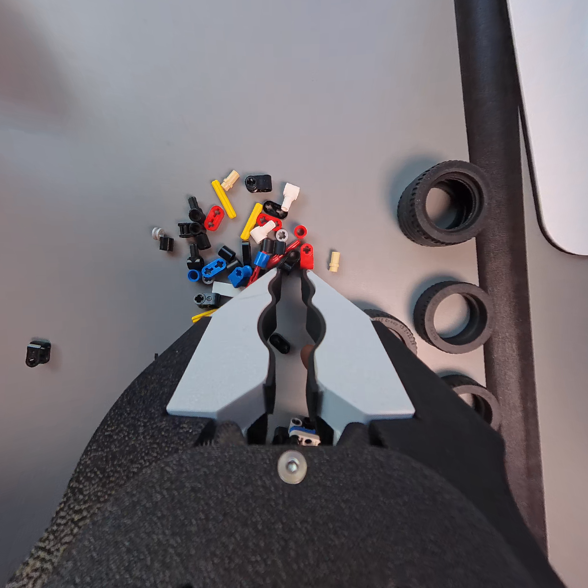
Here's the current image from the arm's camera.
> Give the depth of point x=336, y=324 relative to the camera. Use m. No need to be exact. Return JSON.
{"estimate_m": 0.09}
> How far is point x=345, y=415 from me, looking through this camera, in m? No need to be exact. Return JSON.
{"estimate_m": 0.07}
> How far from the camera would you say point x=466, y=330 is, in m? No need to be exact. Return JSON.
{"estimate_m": 0.15}
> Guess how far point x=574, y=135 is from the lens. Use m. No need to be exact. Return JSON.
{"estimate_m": 0.14}
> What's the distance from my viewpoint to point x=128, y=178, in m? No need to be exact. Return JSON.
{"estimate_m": 0.15}
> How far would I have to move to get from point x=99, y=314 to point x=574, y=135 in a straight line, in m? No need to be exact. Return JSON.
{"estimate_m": 0.31}
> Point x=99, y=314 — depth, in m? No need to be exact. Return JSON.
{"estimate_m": 0.16}
